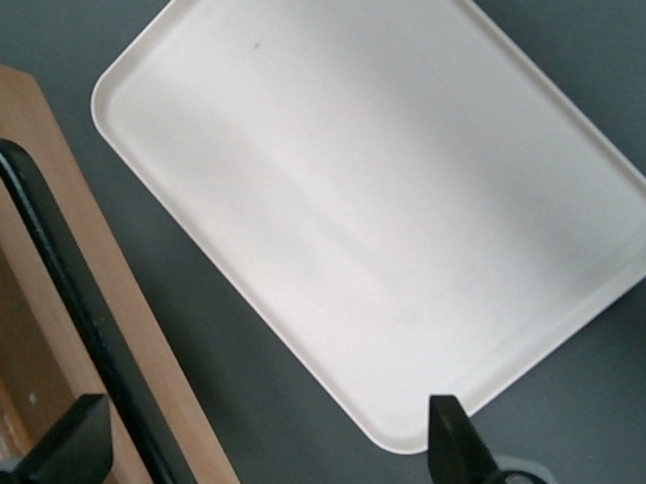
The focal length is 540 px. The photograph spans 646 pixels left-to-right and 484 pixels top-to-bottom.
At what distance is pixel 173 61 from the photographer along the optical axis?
16.38 inches

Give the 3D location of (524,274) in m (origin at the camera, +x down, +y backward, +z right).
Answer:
(0.023, -0.403, 0.146)

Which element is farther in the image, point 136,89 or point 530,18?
point 136,89

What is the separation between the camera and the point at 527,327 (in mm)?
406

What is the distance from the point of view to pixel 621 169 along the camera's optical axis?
15.25 inches

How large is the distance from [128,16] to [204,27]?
65 mm

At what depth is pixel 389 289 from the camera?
41.5 cm

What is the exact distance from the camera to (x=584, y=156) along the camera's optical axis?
39.0cm

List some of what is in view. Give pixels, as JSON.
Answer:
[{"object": "black wire handle", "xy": [73, 302]}]

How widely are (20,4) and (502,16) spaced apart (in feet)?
1.256

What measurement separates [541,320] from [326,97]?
0.751 ft

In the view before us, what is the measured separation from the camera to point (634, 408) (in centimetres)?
40.4

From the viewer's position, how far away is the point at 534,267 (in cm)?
40.1

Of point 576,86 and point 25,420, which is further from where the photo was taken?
point 576,86

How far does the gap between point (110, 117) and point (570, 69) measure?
352 mm

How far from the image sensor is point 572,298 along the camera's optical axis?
0.401m

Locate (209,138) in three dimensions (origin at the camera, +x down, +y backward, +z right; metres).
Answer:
(-0.082, -0.419, -0.089)

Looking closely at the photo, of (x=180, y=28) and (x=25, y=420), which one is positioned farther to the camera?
(x=180, y=28)
